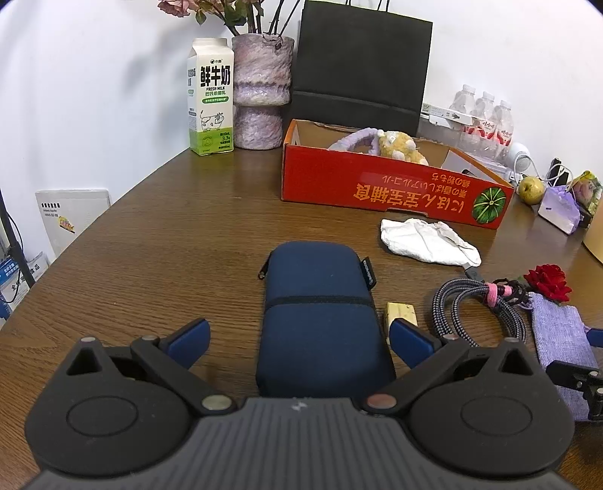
Which one is closer up, the brown wooden table at <158, 234> or point <446, 392>?
(A) point <446, 392>
(B) the brown wooden table at <158, 234>

A

Let me know the depth of the milk carton at <210, 96>.
(A) 30.1 inches
(B) 17.1 inches
(C) 53.0 inches

B

Distance of the vase at <261, 92> from the lens?
(A) 34.8 inches
(B) 18.1 inches
(C) 9.4 inches

B

Is the dark blue zip case at <320, 313> nearer than 10 inches to the camera or not?
(A) Yes
(B) No

A

point <243, 205> further than 9.4 inches from cam
(A) No
(B) Yes

B

please estimate depth for point <187, 306>
(A) 7.4 inches
(B) 2.8 inches
(C) 4.5 inches

A

